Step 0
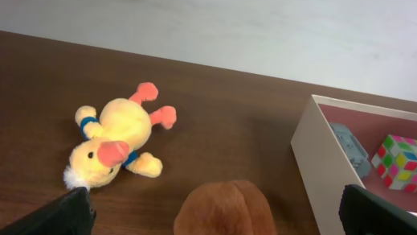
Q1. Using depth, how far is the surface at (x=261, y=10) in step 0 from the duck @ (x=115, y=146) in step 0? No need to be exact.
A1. 437 mm

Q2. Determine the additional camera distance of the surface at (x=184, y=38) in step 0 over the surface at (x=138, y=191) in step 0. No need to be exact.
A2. 293 mm

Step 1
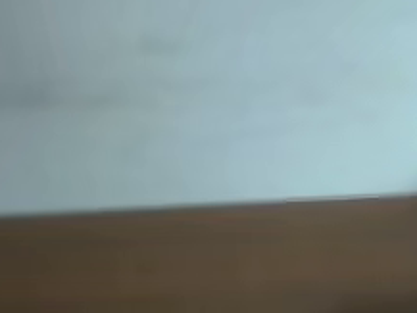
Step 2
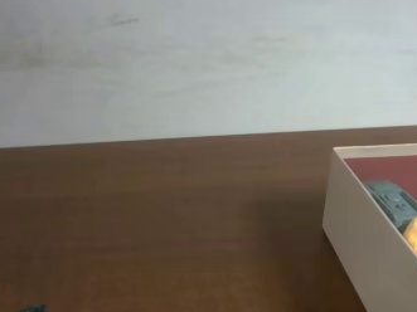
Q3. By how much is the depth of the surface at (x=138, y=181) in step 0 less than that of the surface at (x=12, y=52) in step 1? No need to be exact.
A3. 302 mm

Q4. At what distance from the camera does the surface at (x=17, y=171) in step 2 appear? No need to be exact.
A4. 543 mm

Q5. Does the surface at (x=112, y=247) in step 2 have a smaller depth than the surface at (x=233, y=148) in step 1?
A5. yes

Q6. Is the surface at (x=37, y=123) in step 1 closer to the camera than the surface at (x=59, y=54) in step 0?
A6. no

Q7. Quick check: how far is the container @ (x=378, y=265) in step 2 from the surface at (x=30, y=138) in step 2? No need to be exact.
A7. 512 mm

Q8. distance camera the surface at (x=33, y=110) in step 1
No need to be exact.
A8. 629 mm

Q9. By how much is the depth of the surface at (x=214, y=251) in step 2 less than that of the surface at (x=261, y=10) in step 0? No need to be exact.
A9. 163 mm

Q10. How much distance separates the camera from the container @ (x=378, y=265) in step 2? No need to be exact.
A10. 284 mm

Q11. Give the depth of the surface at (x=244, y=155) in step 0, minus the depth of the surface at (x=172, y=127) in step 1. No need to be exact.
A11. -262 mm

